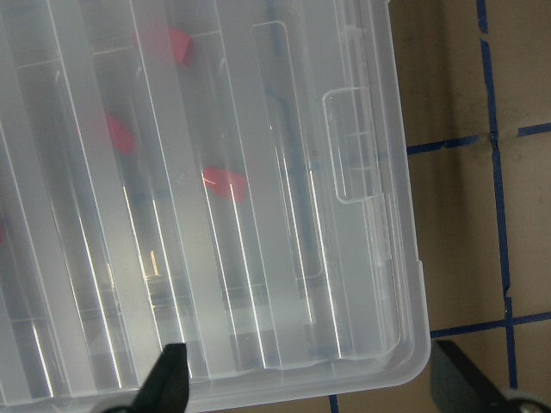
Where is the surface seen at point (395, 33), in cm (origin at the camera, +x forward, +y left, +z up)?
(45.7, -13.2, 19.6)

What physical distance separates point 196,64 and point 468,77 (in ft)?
1.021

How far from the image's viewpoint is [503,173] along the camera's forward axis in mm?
480

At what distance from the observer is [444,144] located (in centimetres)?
47.5

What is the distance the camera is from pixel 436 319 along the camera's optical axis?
1.666ft

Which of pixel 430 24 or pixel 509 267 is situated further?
pixel 509 267

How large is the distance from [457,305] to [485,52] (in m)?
0.308

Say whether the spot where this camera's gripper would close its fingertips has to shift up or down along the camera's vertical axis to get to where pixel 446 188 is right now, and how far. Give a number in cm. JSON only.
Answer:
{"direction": "up", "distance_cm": 7.8}

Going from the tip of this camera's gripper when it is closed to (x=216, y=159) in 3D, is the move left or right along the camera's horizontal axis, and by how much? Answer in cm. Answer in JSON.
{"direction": "left", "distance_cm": 8.1}

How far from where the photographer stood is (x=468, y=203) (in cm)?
48.5

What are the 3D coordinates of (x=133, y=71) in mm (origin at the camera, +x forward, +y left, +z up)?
(416, 155, 138)

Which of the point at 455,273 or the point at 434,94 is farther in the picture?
the point at 455,273

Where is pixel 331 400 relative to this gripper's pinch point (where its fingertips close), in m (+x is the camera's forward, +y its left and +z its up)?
(0.365, -0.056, -0.200)

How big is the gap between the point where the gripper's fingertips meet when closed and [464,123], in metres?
0.405

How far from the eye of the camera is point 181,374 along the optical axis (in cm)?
13.7

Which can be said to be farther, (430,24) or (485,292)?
(485,292)

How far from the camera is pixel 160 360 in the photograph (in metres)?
0.131

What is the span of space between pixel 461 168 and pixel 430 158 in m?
0.039

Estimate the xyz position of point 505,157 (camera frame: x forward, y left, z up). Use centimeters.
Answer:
(47.7, -27.0, 5.6)

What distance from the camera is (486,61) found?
461 mm

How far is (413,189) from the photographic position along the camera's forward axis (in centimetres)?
48.3

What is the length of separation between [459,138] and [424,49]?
0.366 ft

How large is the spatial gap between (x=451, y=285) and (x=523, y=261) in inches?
3.70

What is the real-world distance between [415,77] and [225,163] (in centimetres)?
24.2

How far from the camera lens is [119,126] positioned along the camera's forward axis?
1.381 feet
